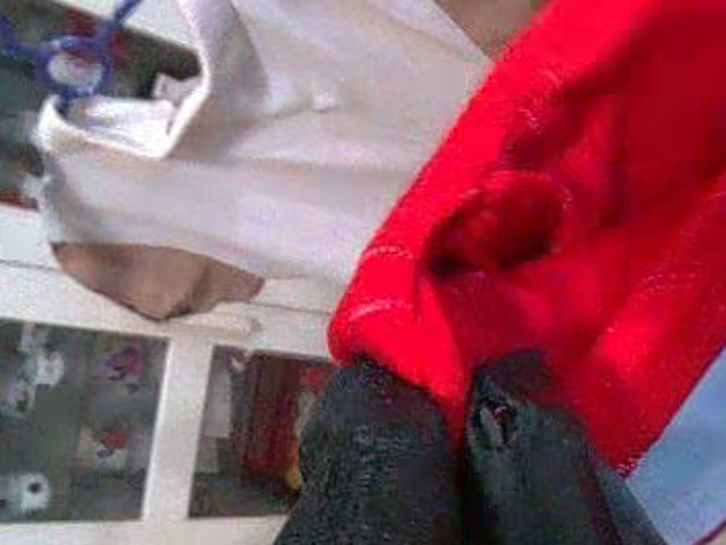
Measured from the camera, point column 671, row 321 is 3.9 inches away.
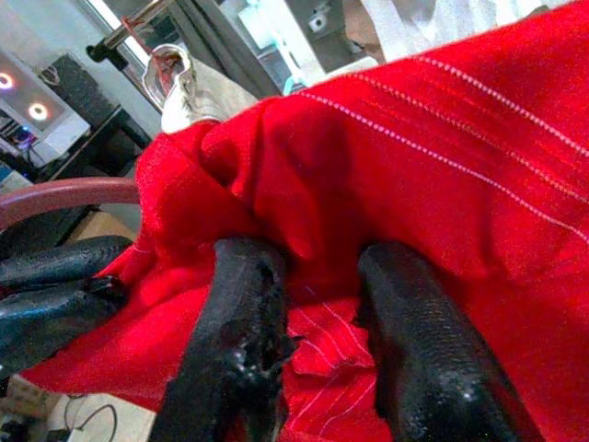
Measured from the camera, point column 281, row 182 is 3.1 inches away.
